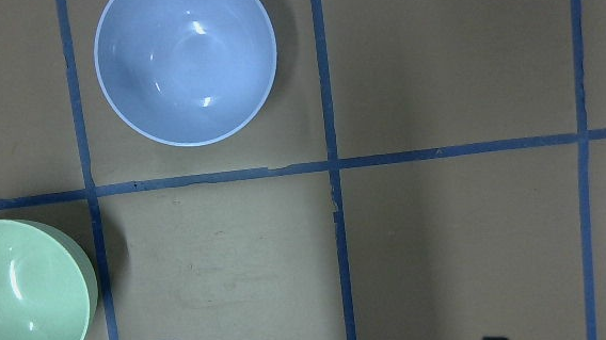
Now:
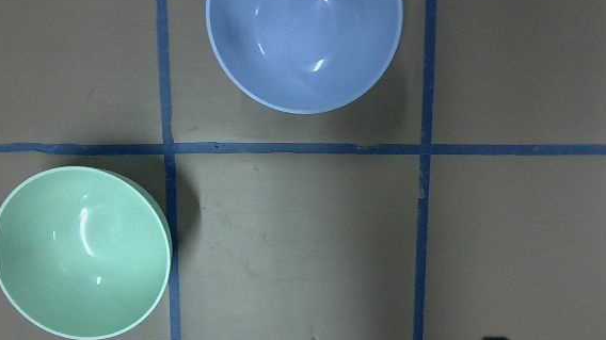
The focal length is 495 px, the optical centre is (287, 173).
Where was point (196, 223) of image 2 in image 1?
[125, 260]
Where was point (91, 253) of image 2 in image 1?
[23, 300]
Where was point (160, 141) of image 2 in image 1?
[82, 186]
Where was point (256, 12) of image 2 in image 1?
[151, 57]
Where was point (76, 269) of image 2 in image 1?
[14, 317]
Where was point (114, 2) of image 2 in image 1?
[25, 63]
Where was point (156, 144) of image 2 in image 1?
[79, 190]
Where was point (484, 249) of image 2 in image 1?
[404, 255]
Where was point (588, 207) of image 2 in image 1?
[497, 202]
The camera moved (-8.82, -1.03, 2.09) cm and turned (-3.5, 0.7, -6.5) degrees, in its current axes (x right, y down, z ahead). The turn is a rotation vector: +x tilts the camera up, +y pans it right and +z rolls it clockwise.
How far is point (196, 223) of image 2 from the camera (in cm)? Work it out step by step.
In image 1: (125, 260)
Lens distortion: small
With the camera's turn undone = (125, 260) rotated by (3.5, -0.7, 6.5) degrees = (112, 210)
Disparity in x = 112 - 196 = -84 px
Pixels from centre = 112 - 287 = -175 px
Depth = (focal length × move right - pixels from centre × move ahead) / disparity = (495 × (-8.82) - (-175) × 2.09) / (-84) = (-4365.9 - (-365.75)) / (-84) = -4000.15 / (-84) = 47.6 cm
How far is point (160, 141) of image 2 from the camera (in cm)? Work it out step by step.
In image 1: (82, 186)
Lens distortion: small
With the camera's turn undone = (82, 186) rotated by (3.5, -0.7, 6.5) degrees = (76, 132)
Disparity in x = 76 - 160 = -84 px
Pixels from centre = 76 - 287 = -211 px
Depth = (focal length × move right - pixels from centre × move ahead) / disparity = (495 × (-8.82) - (-211) × 2.09) / (-84) = (-4365.9 - (-440.99)) / (-84) = -3924.91 / (-84) = 46.7 cm
